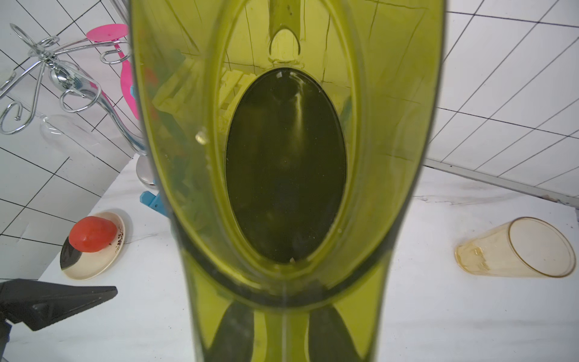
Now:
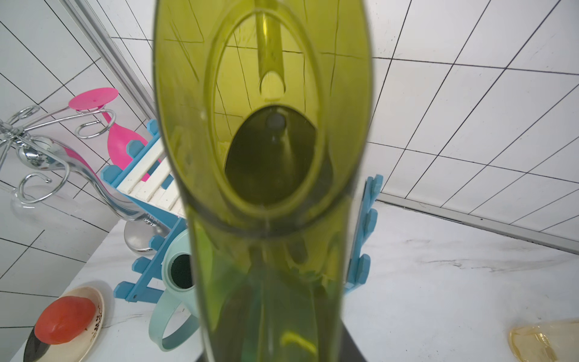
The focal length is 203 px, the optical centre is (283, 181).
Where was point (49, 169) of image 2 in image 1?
[75, 93]
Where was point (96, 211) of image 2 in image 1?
[108, 150]
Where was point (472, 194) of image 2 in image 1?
[444, 141]
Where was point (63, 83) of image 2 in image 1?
[74, 19]
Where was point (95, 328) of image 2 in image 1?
[118, 244]
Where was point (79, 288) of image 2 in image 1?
[100, 212]
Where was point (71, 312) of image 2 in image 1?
[98, 227]
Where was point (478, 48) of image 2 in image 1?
out of view
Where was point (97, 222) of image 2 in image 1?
[109, 161]
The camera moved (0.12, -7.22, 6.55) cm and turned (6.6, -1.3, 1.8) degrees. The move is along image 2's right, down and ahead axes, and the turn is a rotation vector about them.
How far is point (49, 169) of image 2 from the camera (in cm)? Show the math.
Same point in image 1: (75, 93)
Lens distortion: small, but non-square pixels can throw off triangulation
Depth ≈ 31.1 cm
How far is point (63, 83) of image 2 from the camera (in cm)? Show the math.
Same point in image 1: (74, 19)
Lens distortion: small, but non-square pixels can throw off triangulation
Depth ≈ 43.0 cm
